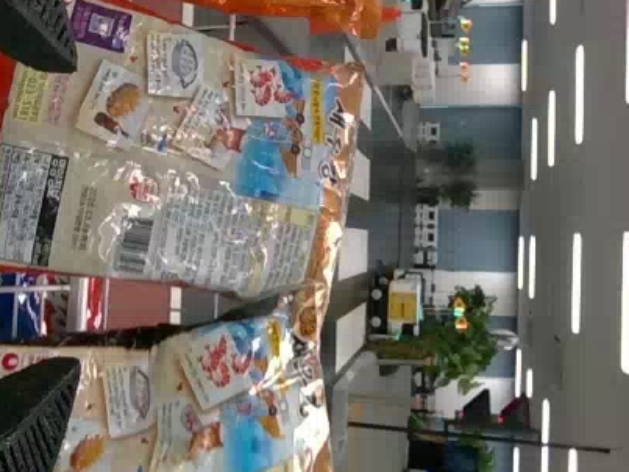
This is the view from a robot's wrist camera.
What depth would a depth sensor at the camera report for point (14, 14)? No need to be exact. About 13 centimetres.
What depth would a depth sensor at the camera report for point (316, 261)? No need to be exact. About 37 centimetres.
What depth would a depth sensor at the camera report for point (50, 368)? No need to be exact. About 16 centimetres.
What depth would a depth sensor at the camera report for point (49, 168)? No need to be exact. About 31 centimetres.
What depth would a depth sensor at the camera report for point (205, 435)? No need to be exact. About 32 centimetres.
What depth would a depth sensor at the camera report for point (133, 196)? No need to be exact. About 33 centimetres.
If I'm looking through this camera, how far away is point (223, 328)? No need to be exact. About 34 centimetres.
